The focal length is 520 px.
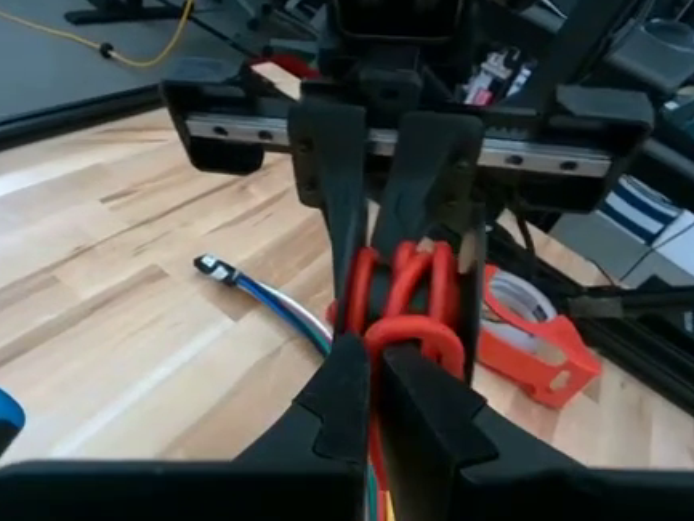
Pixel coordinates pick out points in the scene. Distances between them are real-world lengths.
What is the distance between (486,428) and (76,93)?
2404mm

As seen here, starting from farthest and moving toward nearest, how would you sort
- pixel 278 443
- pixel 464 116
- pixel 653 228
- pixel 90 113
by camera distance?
pixel 653 228 → pixel 90 113 → pixel 464 116 → pixel 278 443

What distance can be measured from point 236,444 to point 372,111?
0.237 m

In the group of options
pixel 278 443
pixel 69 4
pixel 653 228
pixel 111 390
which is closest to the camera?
pixel 278 443

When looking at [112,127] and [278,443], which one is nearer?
[278,443]

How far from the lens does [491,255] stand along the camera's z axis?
0.610 meters

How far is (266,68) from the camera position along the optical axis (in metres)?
0.811

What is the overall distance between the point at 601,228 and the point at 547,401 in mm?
2820

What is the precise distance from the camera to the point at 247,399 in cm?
36.5

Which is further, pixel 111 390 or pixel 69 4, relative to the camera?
pixel 69 4

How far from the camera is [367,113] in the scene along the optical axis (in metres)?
0.208

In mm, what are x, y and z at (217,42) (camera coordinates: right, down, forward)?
(-753, -1257, 2967)

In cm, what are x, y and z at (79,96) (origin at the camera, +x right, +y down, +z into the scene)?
(-109.9, -67.1, 206.0)

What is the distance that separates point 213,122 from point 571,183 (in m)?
0.155

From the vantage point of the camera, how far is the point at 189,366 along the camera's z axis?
36.8 centimetres

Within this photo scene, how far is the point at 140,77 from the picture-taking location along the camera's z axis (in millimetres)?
2359

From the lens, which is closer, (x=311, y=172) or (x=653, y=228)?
(x=311, y=172)

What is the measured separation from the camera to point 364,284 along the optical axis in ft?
0.462

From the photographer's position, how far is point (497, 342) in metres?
0.461

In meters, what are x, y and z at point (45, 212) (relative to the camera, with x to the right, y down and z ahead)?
(-0.254, -0.041, 0.420)

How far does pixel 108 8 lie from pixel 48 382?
9.915 ft

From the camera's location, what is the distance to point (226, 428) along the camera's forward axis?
0.343m

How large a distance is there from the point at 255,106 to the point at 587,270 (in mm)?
593
